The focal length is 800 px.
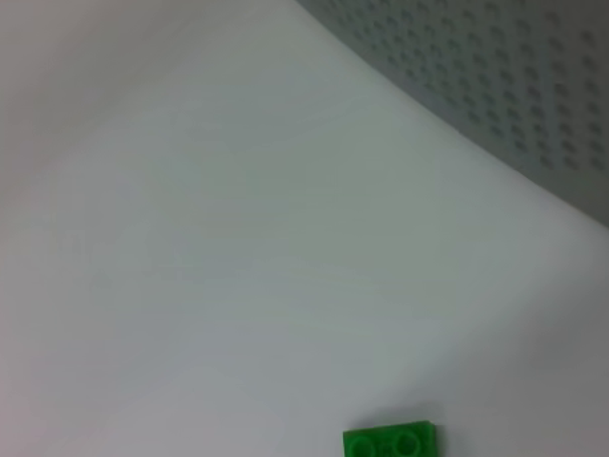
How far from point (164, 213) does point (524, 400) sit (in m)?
0.175

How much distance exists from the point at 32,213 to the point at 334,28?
17.2 centimetres

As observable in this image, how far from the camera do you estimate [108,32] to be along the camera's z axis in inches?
16.46

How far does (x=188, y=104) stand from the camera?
380mm

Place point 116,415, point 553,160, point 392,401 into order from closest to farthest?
point 553,160 < point 392,401 < point 116,415

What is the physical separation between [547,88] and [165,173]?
0.651 feet

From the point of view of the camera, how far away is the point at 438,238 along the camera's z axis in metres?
0.307

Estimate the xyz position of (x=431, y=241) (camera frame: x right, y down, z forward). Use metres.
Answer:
(0.049, 0.005, 0.308)

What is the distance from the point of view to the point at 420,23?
0.821ft

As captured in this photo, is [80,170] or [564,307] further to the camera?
[80,170]

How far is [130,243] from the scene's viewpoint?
362mm

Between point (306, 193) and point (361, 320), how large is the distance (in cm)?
6.2

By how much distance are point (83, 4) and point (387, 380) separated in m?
0.269

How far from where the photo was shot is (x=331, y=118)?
34.6 centimetres

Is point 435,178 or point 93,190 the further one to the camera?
point 93,190

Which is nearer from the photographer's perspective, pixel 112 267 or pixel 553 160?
pixel 553 160

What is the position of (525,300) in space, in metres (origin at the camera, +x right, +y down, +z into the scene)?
(0.078, 0.026, 0.286)

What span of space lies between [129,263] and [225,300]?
0.176 feet

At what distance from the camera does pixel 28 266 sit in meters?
0.379

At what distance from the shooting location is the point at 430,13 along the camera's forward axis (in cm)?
24.0

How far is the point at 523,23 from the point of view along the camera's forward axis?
201mm

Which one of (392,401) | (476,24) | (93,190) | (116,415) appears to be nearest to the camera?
(476,24)

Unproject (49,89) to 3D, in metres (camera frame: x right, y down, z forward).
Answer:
(-0.132, -0.072, 0.418)
